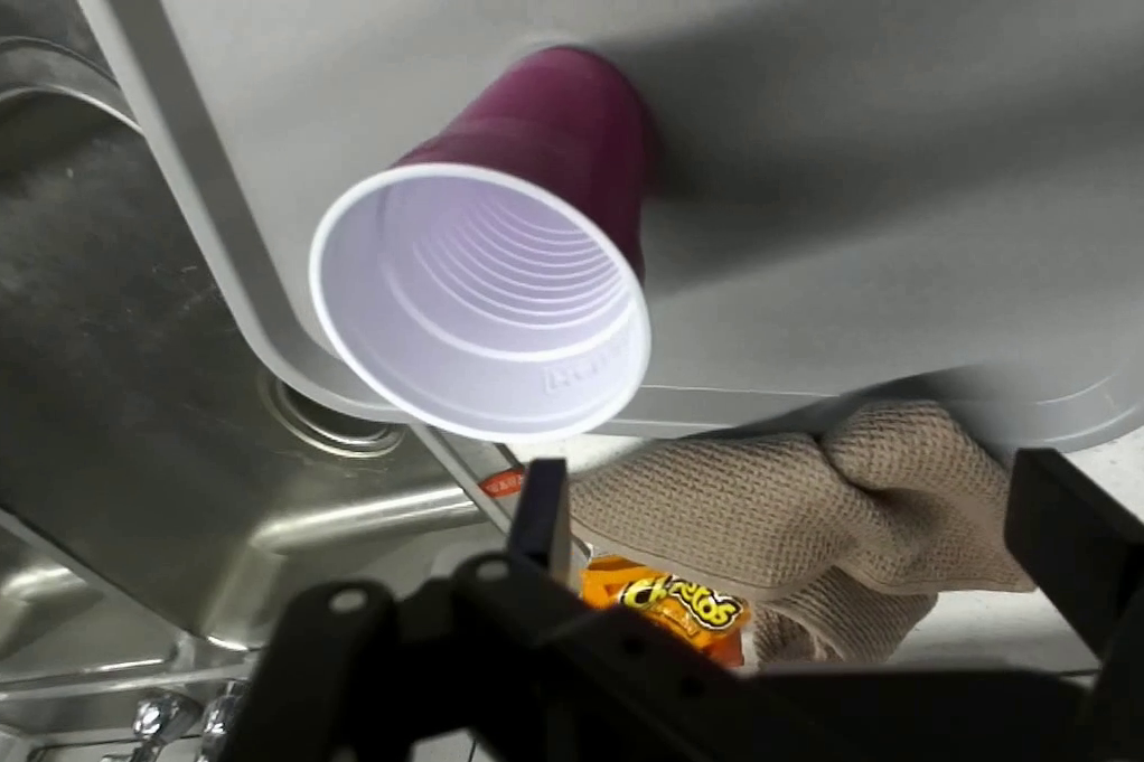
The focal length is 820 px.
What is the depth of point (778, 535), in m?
0.357
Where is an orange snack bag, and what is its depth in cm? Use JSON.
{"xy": [704, 617], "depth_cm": 45.7}
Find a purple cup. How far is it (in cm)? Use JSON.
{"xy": [476, 253], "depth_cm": 26.9}
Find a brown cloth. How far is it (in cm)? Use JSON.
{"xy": [838, 527], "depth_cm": 35.9}
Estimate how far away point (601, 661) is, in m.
0.088
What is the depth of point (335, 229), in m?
0.203
